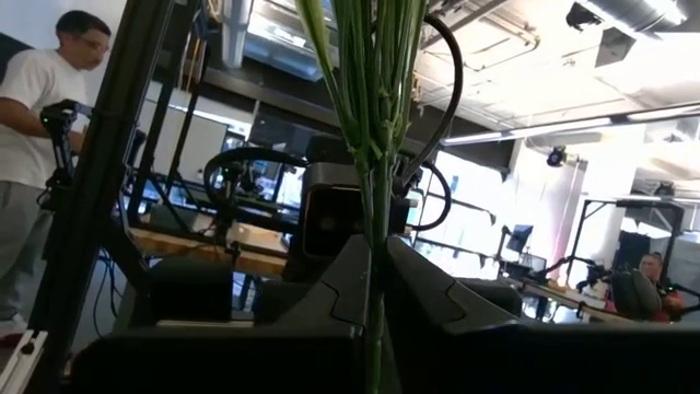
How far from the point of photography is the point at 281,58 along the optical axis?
427.2 centimetres

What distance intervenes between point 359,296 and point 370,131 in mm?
49

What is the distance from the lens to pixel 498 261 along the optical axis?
4.16 metres

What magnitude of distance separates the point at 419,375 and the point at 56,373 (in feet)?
1.57

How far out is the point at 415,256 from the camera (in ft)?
0.29

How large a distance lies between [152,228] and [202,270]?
1.44m

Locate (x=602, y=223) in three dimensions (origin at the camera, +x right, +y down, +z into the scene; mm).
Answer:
(2800, 336, 3884)

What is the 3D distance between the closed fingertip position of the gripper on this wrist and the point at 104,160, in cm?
38.7

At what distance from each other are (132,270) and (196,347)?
43.4 centimetres

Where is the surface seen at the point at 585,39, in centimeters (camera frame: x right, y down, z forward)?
(203.7, -131.3, 301.7)

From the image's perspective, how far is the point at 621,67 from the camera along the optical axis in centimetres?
271.5

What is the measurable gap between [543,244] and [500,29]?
2629 mm

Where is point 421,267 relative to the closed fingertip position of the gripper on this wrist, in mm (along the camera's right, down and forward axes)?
(6, -1, -27)

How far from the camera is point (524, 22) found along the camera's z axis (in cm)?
305.3

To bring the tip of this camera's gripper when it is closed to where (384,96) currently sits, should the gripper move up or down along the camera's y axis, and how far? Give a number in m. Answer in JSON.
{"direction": "up", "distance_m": 0.045}

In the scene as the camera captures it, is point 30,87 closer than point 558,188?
Yes

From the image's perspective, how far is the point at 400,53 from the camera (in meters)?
0.10

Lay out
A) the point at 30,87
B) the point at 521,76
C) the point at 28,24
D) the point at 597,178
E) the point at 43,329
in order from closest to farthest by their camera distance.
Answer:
1. the point at 43,329
2. the point at 30,87
3. the point at 28,24
4. the point at 521,76
5. the point at 597,178

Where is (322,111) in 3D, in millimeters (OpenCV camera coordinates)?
(-349, -1107, 4804)

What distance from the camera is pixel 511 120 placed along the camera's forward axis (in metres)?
4.69

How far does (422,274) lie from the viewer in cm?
7.9

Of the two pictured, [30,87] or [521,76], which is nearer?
[30,87]

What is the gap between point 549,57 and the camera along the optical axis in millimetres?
3381

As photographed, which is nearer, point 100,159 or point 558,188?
point 100,159

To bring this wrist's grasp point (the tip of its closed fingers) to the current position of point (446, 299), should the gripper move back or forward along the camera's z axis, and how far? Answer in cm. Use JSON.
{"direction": "back", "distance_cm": 4.2}

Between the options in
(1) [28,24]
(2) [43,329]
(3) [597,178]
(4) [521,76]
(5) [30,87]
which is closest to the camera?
(2) [43,329]

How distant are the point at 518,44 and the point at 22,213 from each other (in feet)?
12.46
